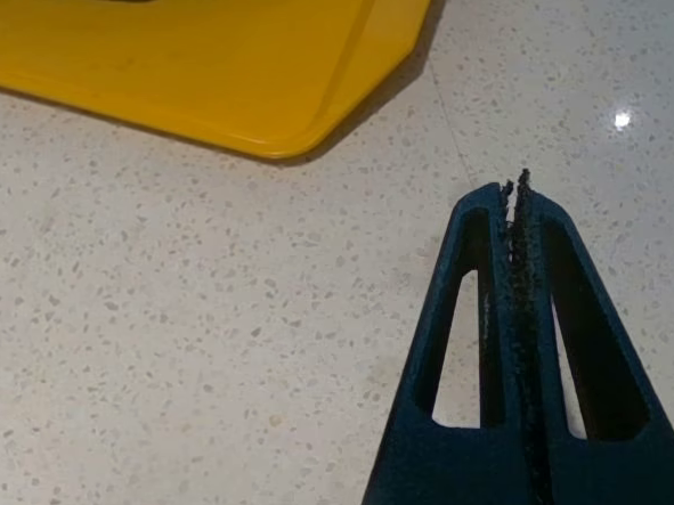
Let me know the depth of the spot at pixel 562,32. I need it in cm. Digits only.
35.5
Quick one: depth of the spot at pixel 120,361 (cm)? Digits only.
30.8
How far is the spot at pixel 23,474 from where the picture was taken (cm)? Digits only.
29.4
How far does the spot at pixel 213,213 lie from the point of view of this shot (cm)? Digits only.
32.8
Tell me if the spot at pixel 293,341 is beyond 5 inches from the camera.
Yep
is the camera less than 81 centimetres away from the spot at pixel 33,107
Yep
